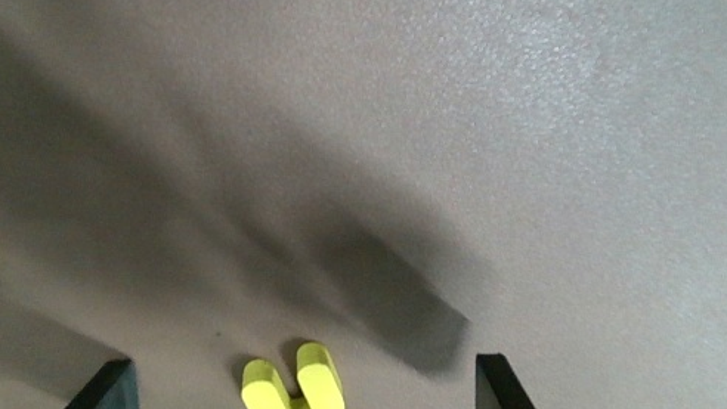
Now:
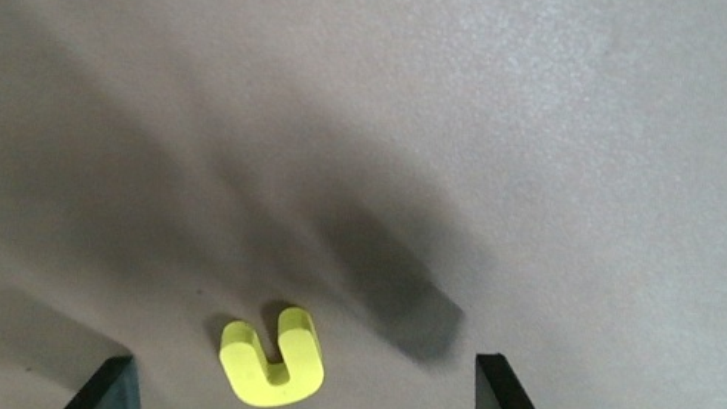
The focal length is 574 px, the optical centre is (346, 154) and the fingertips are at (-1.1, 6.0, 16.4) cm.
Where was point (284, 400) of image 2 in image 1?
out of view
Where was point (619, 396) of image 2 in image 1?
[644, 408]
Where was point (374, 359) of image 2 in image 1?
[391, 384]
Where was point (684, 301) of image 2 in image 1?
[701, 310]
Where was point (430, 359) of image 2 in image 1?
[441, 374]
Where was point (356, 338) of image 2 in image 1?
[372, 365]
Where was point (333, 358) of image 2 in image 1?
[352, 388]
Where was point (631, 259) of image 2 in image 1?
[642, 272]
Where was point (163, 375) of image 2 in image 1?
out of view
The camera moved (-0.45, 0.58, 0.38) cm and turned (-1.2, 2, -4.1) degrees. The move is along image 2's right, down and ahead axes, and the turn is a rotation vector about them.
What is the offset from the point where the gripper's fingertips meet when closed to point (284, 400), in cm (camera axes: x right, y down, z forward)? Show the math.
Match in image 1: out of view, so can't triangulate
Estimated depth ≈ 14.4 cm
Right of the camera = (x − centre x) × depth / focal length = (284 − 346) × 14.4 / 574 = -1.6 cm
Down from the camera = (y − centre y) × depth / focal length = (400 − 154) × 14.4 / 574 = 6.2 cm
Offset = (right, down, depth) − fingertips = (-1.6, 6.2, 14.4) − (-1.1, 6.0, 16.4) = (-0.5, 0.2, -2.0) cm
Is that point where the fingertips would close? yes
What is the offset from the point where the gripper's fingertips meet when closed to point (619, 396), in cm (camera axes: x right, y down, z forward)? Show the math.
Match in image 1: (644, 408)
Lens distortion: small
Corrected for the turn = (644, 408) rotated by (1.2, -2, 4.1) degrees = (599, 409)
Disparity in x = 599 − 619 = -20 px
Pixels from centre = 599 − 346 = 253 px
Depth = (focal length × move right − pixels from centre × move ahead) / disparity = (574 × (-0.45) − 253 × 0.38) / (-20) = (-258.3 − 96.14) / (-20) = -354.44 / (-20) = 17.7 cm
Right of the camera ≈ 8.5 cm
Down from the camera ≈ 7.6 cm
Offset = (right, down, depth) − fingertips = (8.5, 7.6, 17.7) − (-1.1, 6.0, 16.4) = (9.6, 1.6, 1.3) cm
Is that point where the fingertips would close? no
